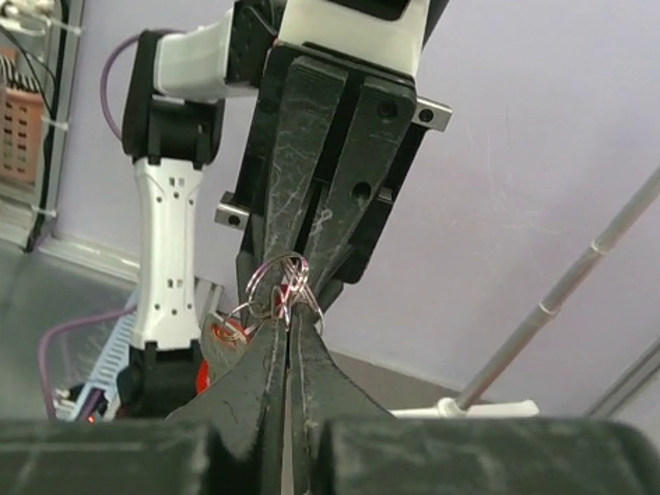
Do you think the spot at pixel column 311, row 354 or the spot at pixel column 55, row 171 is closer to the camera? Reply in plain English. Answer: The spot at pixel column 311, row 354 is in front.
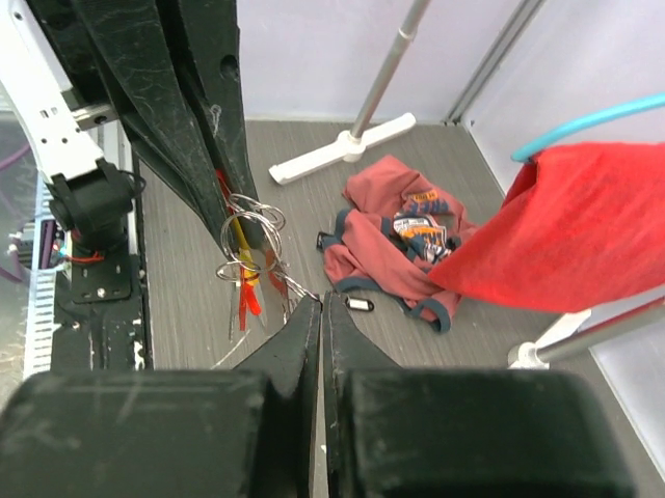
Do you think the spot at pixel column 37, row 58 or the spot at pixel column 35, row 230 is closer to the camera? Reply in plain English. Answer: The spot at pixel column 37, row 58 is in front.
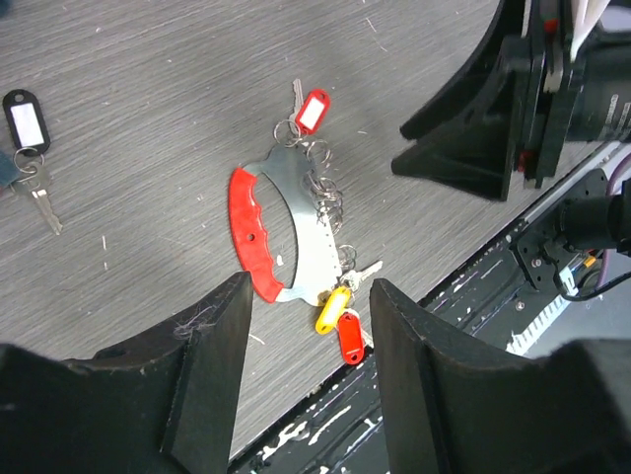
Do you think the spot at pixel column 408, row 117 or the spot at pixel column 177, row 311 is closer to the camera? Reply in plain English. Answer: The spot at pixel column 177, row 311 is in front.
